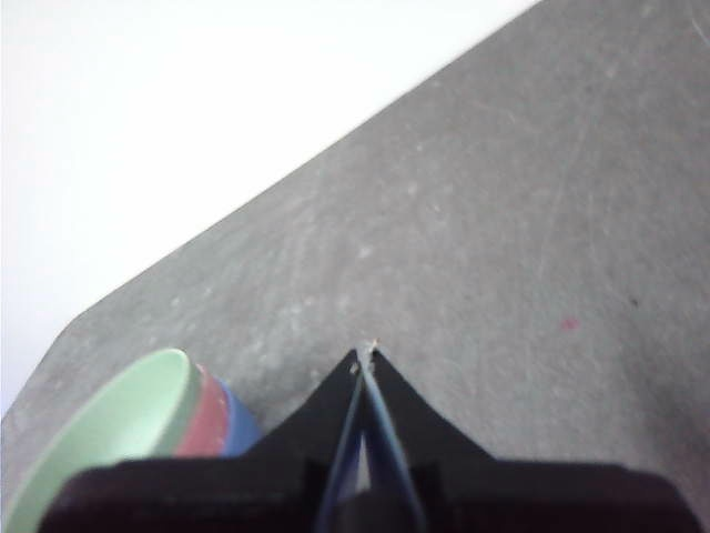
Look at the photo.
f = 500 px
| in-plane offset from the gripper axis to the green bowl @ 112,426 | 19 cm left, then 18 cm down |
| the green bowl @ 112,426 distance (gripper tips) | 33 cm |
